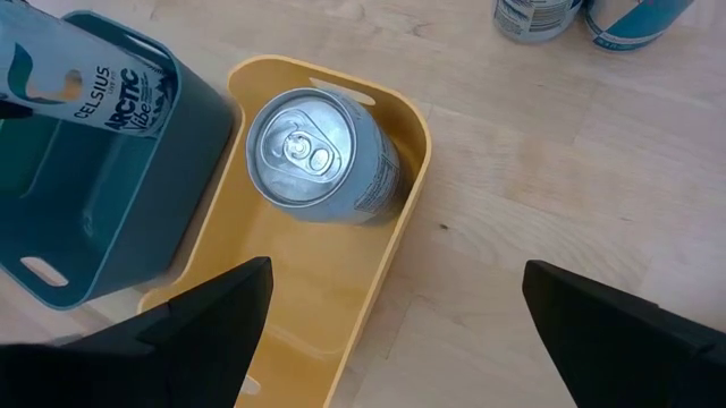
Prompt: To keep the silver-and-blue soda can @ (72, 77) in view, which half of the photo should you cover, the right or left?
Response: Right

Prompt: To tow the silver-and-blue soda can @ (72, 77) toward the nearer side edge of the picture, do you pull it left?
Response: Yes

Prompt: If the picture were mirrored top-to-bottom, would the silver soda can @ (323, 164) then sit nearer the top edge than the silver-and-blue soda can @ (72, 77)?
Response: Yes

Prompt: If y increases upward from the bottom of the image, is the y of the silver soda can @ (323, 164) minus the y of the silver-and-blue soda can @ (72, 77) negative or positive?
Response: Negative

